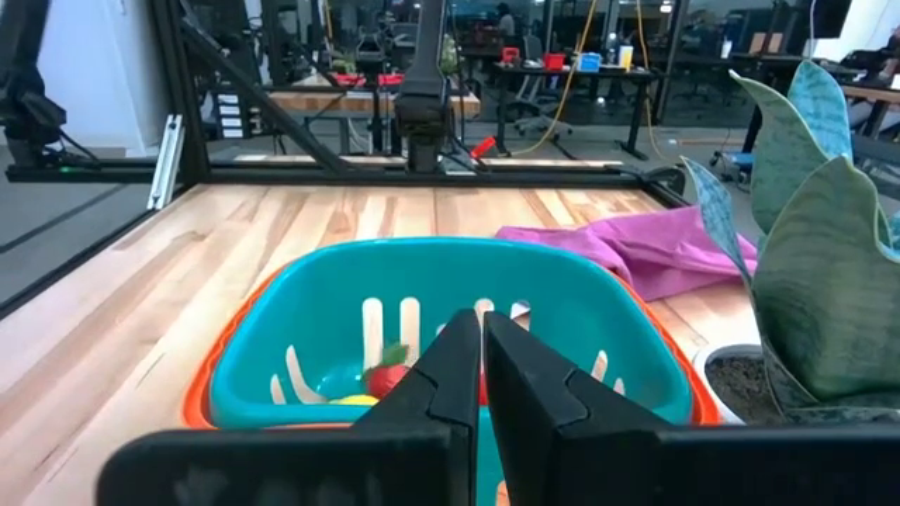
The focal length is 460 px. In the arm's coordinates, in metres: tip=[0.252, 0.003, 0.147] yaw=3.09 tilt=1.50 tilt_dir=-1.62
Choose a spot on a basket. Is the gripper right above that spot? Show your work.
Basket: pixel (492, 267)
Going straight down, the gripper lands: below the picture
Error right in the picture ≈ 0.022 m
Error up in the picture ≈ 0.188 m
Picture right, in the arm's axes = (cos(yaw), sin(yaw)) = (cos(3.09), sin(3.09)) = (-0.999, 0.052)
Picture up, in the arm's axes = (-sin(yaw), cos(yaw)) = (-0.052, -0.999)
Move = error right × picture right + error up × picture up = 0.022 × (-0.999, 0.052) + 0.188 × (-0.052, -0.999) = (-0.032, -0.187) m
New position = tip + move = (0.252, 0.003) + (-0.032, -0.187) = (0.220, -0.184) m
Distance to move = √((-0.032)² + (-0.187)²) = 0.190 m
Lined up (within 0.02 m)? 0.190 ≥ 0.02, so no
